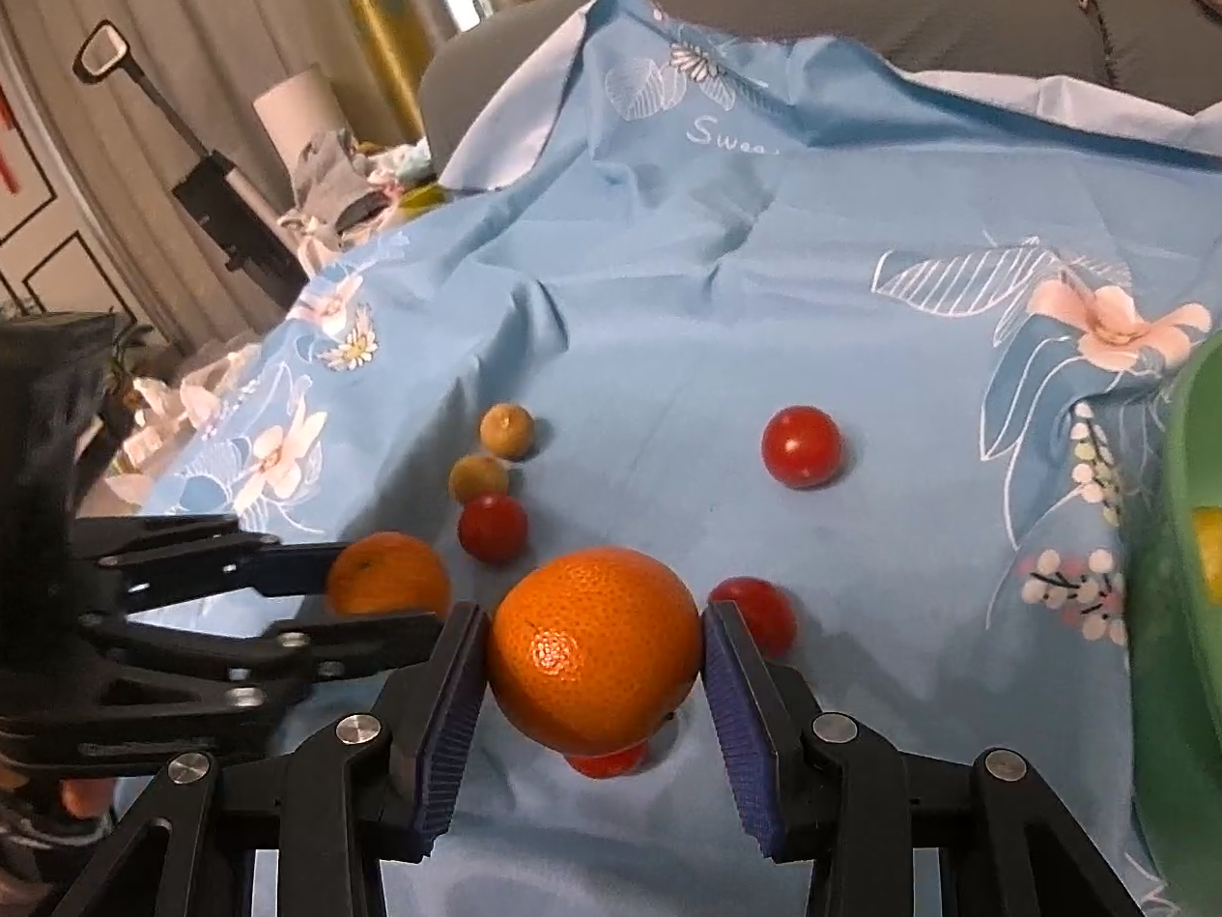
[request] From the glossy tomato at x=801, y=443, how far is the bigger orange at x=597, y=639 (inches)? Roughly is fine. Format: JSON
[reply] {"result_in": 5}
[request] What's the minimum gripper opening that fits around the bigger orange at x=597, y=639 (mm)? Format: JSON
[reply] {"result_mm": 42}
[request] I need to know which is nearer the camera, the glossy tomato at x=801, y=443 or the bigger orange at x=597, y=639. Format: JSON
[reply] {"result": "bigger orange"}
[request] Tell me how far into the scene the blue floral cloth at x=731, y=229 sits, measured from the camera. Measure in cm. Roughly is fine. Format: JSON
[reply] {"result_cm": 33}
